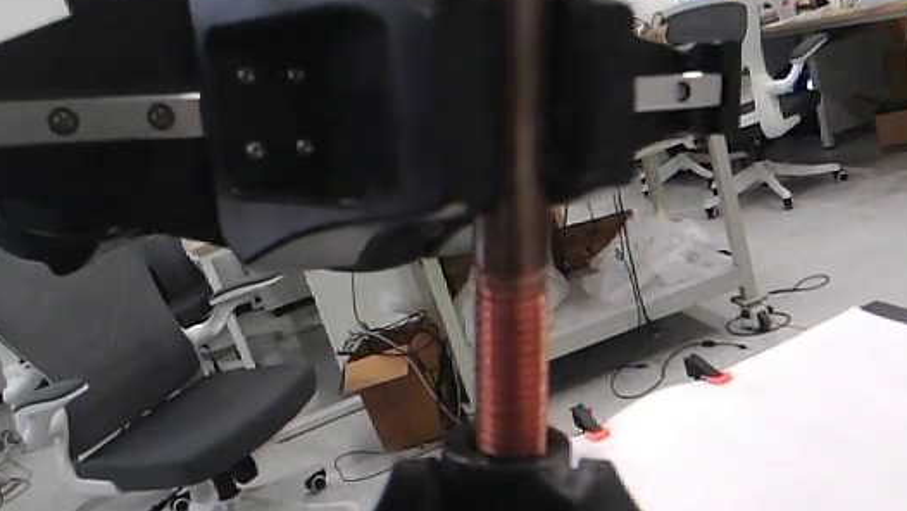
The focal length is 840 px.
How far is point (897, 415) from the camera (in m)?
0.643
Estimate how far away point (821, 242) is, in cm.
332.9
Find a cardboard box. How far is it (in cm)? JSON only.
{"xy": [399, 401], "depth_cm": 262.8}
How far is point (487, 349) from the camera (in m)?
0.101
